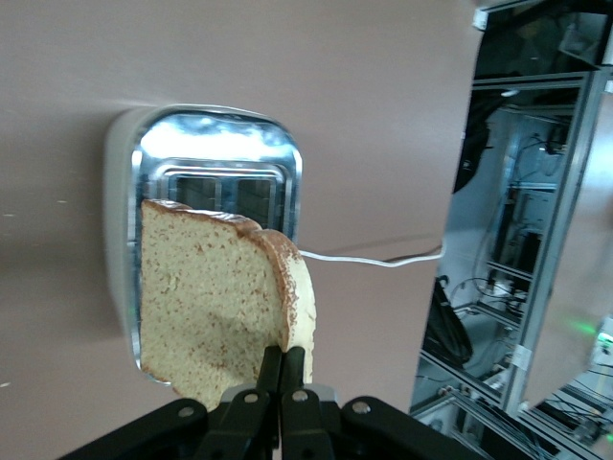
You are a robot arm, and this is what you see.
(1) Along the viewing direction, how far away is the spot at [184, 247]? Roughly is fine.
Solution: 8 in
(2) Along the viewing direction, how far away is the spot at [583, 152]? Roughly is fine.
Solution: 43 in
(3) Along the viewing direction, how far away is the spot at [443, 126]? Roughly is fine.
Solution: 27 in
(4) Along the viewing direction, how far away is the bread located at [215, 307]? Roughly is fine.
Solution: 7 in
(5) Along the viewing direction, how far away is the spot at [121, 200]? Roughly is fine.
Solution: 11 in
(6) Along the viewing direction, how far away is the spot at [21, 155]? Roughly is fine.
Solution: 14 in
